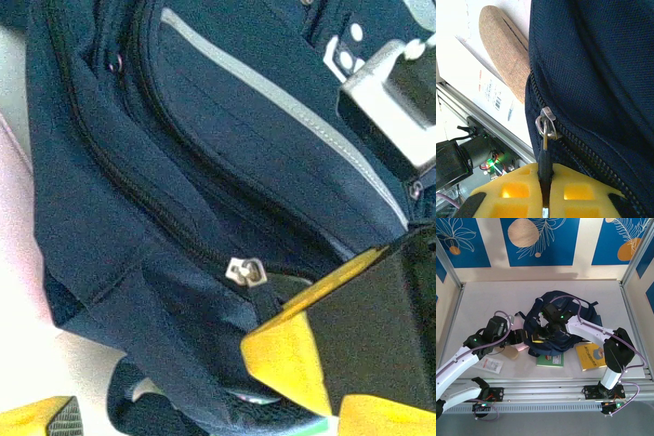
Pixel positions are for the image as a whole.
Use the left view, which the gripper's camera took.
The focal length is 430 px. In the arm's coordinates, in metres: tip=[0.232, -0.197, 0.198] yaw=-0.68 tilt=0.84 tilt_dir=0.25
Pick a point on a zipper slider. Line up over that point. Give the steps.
Zipper slider: pixel (244, 271)
Going straight down, the gripper lands at: (36, 372)
Offset right in the image: about 0.055 m
Offset up in the image: about 0.046 m
Image right, in the arm's axes = (cos(yaw), sin(yaw)) = (cos(-0.68), sin(-0.68)) = (0.778, -0.629)
Image up, in the arm's axes = (-sin(yaw), cos(yaw)) = (0.629, 0.778)
Move = offset right * image right + offset up * image up = 0.055 * (0.778, -0.629) + 0.046 * (0.629, 0.778) = (0.072, 0.001) m
New position = tip + move = (0.232, -0.197) + (0.072, 0.001) = (0.304, -0.196) m
Distance to move = sqrt(0.072^2 + 0.001^2) = 0.072 m
Lined up before moving (within 0.02 m)? 0.072 >= 0.02, so no
